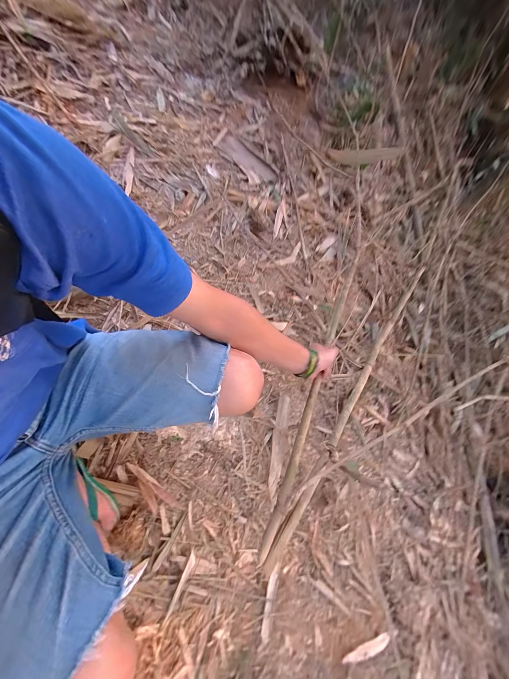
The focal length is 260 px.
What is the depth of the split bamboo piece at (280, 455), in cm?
78.4
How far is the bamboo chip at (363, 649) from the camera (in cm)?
70.8
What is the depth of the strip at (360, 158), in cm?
77.3
